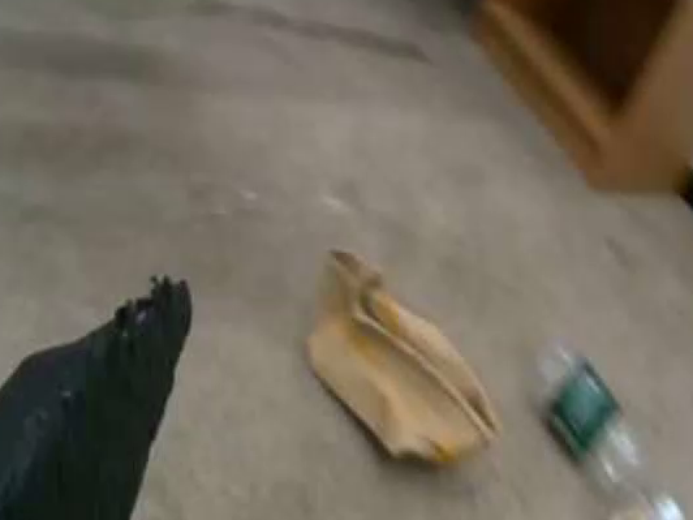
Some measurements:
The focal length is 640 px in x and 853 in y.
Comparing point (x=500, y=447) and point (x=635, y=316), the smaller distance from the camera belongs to point (x=500, y=447).
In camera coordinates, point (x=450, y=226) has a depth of 33 inches.
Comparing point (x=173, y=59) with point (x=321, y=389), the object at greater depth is point (x=173, y=59).
